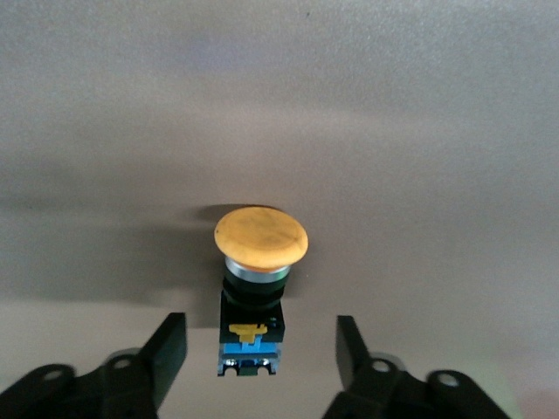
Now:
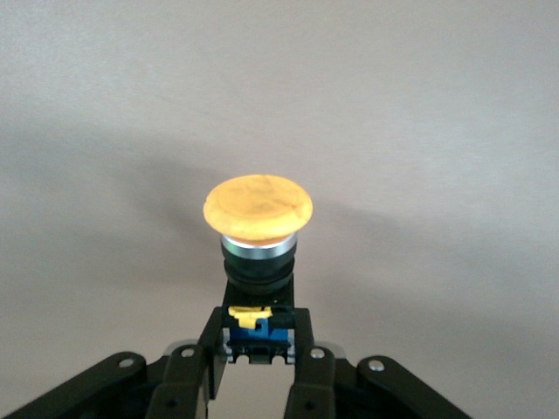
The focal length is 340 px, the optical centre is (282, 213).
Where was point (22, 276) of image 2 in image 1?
[78, 307]
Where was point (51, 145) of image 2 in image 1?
[50, 126]
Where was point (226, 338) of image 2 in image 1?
on the gripper
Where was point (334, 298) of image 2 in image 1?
[484, 255]
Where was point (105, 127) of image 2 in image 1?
[133, 78]
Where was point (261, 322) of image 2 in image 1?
moved
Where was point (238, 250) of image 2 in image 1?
moved
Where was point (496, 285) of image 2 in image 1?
out of view
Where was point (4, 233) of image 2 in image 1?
[31, 264]
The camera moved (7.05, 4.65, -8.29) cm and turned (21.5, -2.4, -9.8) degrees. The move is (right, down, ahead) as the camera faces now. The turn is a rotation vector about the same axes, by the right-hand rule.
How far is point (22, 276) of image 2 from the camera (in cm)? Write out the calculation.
In image 1: (78, 307)
Lens distortion: small
Corrected for the turn = (78, 307) rotated by (-21.5, 2.4, 9.8) degrees = (37, 418)
Shift in y = 418 - 276 = 142 px
Pixels from centre = 418 - 213 = 205 px
Depth = (focal length · move down - pixels from centre · move ahead) / shift = (340 · 4.65 - 205 · (-8.29)) / 142 = (1581 - (-1699.45)) / 142 = 3280.45 / 142 = 23.1 cm
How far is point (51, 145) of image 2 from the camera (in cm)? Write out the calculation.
In image 1: (50, 126)
Lens distortion: small
Corrected for the turn = (50, 126) rotated by (-21.5, 2.4, 9.8) degrees = (86, 221)
Shift in y = 221 - 145 = 76 px
Pixels from centre = 221 - 213 = 8 px
Depth = (focal length · move down - pixels from centre · move ahead) / shift = (340 · 4.65 - 8 · (-8.29)) / 76 = (1581 - (-66.32)) / 76 = 1647.32 / 76 = 21.7 cm
